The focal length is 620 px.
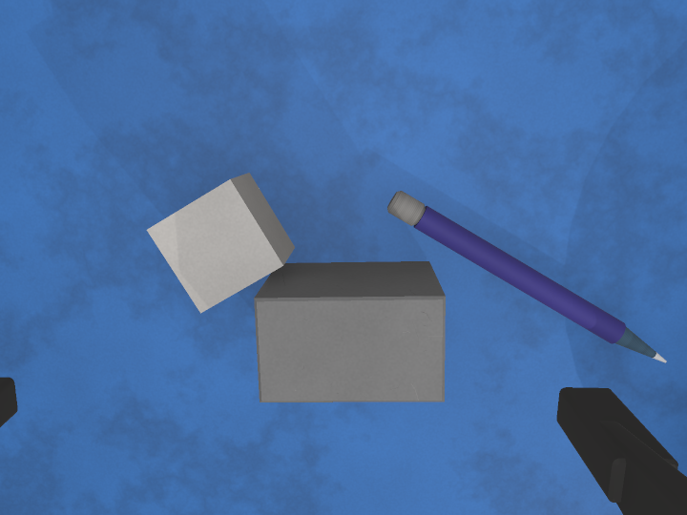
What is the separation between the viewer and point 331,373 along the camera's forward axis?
158mm

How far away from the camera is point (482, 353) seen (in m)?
0.201

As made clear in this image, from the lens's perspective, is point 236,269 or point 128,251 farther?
point 128,251

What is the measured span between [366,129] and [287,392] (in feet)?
0.269

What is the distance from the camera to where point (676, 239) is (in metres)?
0.191

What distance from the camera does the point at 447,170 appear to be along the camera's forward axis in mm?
190

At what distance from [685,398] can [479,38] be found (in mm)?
132

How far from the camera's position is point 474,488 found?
0.211m

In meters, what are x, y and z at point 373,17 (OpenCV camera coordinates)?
(0.009, -0.070, 0.182)

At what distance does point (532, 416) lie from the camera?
20.5 cm

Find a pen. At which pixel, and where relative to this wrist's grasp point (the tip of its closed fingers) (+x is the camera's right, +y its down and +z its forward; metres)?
(516, 273), offset (0.062, -0.020, 0.078)

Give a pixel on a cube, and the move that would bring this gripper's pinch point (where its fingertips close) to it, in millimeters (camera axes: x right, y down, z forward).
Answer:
(222, 241), offset (-23, -29, 59)

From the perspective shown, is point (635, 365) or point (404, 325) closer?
point (404, 325)

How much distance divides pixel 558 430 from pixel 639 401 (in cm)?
2.8

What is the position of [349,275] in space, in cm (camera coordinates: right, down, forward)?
(0.2, 0.5, 17.8)

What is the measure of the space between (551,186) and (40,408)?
184mm

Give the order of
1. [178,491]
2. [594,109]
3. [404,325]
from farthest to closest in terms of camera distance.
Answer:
[178,491], [594,109], [404,325]

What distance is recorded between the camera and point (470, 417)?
0.675ft

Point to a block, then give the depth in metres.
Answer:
(351,333), 0.156 metres

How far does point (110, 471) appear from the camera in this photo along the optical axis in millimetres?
215
